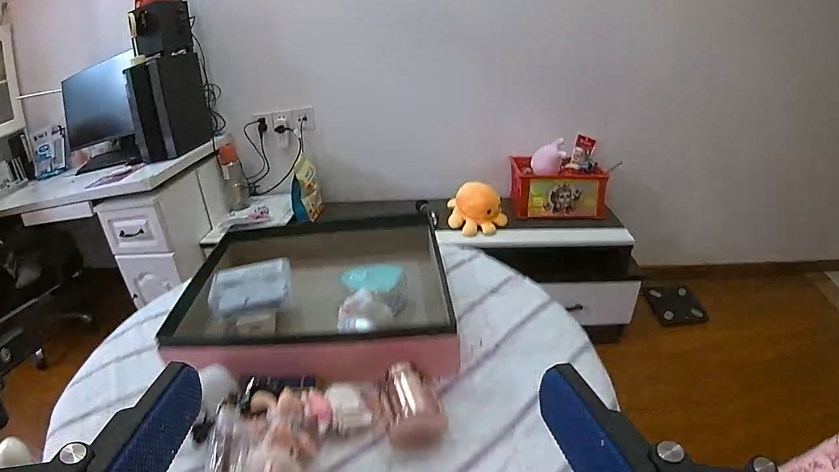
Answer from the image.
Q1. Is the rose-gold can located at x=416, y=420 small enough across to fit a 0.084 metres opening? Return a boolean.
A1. true

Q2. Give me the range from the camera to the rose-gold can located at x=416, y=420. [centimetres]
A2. 25.9 centimetres

